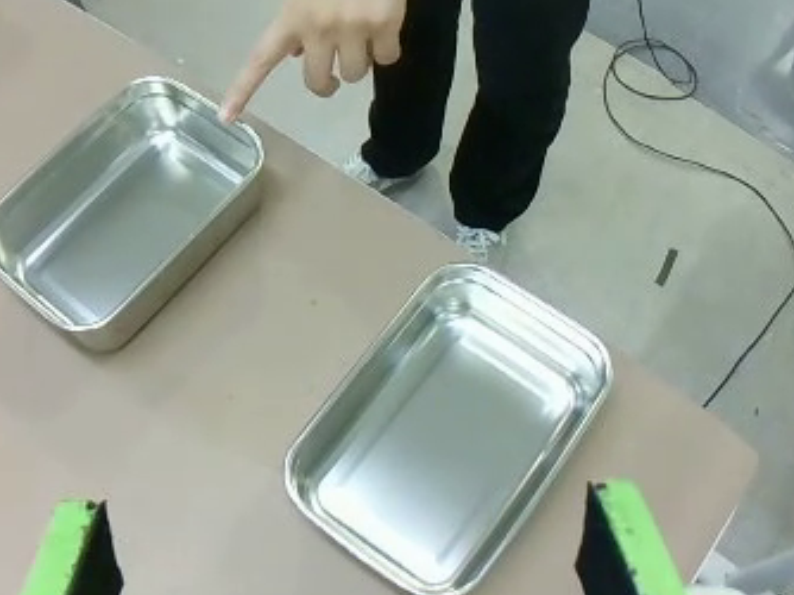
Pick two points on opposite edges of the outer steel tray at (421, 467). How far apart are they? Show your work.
True span ≈ 13.6 cm
Opposite edges: (361, 361), (540, 495)
Span in pixels = √((540 − 361)² + (495 − 361)²) = 224 px
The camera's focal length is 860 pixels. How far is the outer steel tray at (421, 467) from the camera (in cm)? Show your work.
Distance from the camera = focal length × true span / span in pixels = 860 × 13.6 / 224 = 52.2 cm
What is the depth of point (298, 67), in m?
1.882
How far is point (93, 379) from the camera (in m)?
0.554
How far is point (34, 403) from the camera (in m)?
0.547
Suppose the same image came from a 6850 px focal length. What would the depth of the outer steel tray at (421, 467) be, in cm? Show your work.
Distance from the camera = focal length × true span / span in pixels = 6850 × 13.6 / 224 = 415.9 cm
